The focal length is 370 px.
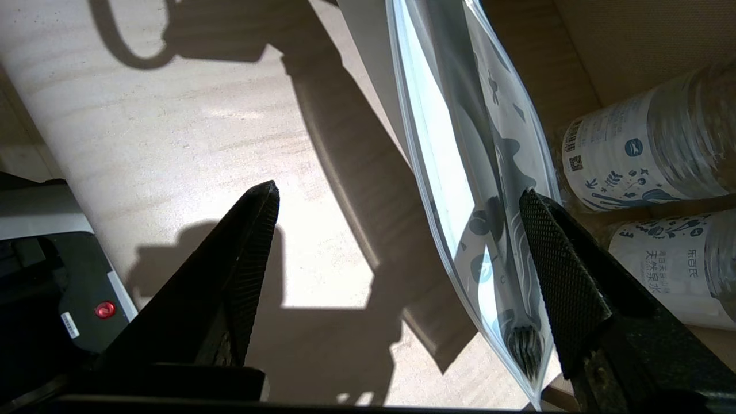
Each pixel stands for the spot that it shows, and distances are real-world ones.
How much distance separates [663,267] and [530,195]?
0.166 metres

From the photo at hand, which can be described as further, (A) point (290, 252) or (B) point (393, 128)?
(B) point (393, 128)

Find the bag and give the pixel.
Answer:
[460,172]

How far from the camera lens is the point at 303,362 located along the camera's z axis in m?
0.198

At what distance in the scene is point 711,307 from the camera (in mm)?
203

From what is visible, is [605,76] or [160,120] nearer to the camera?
[160,120]

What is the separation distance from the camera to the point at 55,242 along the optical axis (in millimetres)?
603

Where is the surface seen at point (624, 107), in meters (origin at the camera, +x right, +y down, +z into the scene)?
(0.150, -0.060, 0.217)

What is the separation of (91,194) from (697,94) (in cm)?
30.4

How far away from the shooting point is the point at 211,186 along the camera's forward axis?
0.193 meters

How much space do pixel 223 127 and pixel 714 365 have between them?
207 millimetres

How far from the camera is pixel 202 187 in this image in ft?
0.629

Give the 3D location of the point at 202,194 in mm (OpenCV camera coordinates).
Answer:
(-87, -8, 191)

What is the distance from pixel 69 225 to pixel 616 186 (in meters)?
0.748

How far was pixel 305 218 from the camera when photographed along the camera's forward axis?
0.208 metres

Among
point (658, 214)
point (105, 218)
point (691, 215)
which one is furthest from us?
point (658, 214)

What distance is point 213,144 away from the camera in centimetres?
19.6

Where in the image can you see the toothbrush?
[523, 345]

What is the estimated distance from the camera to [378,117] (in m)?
0.233
